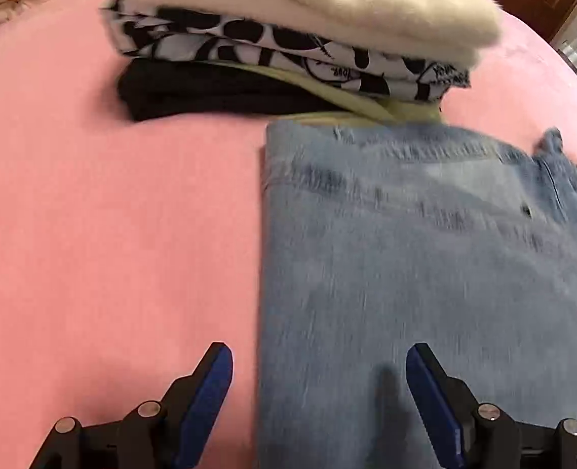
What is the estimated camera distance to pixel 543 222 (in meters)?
0.191

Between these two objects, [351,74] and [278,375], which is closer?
[278,375]

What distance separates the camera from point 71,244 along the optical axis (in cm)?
15.0

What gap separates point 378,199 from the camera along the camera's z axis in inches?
6.80

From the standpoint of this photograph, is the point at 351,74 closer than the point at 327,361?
No

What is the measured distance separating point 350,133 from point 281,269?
107 mm

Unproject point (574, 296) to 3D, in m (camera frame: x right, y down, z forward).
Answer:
(0.225, 0.042, 0.165)

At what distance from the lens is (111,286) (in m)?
0.142

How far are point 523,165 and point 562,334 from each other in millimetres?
154

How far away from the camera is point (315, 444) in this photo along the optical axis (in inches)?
3.93

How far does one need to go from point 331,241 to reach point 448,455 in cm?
11.4

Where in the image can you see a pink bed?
(63, 209)

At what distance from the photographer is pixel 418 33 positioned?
156mm

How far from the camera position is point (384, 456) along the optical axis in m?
0.100

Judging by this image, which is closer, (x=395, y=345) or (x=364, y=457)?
(x=364, y=457)

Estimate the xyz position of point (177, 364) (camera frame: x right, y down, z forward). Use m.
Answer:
(-0.053, 0.058, 0.128)

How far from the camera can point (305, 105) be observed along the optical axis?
8.53 inches

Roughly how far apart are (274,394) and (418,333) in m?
0.074
